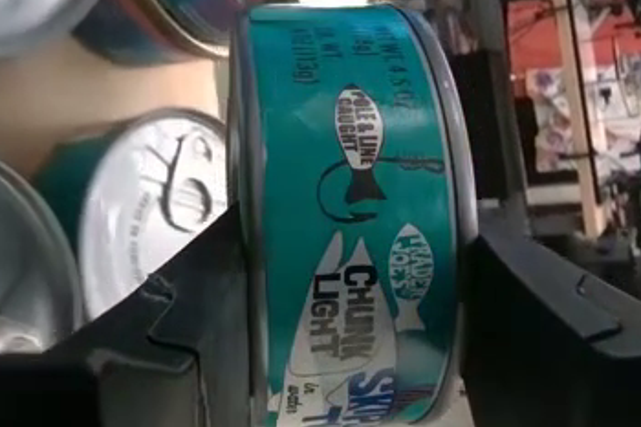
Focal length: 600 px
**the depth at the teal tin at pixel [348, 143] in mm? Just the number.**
89

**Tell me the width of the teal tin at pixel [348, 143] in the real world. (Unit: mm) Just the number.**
35

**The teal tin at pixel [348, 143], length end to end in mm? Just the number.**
69

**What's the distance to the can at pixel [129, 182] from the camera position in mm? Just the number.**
169

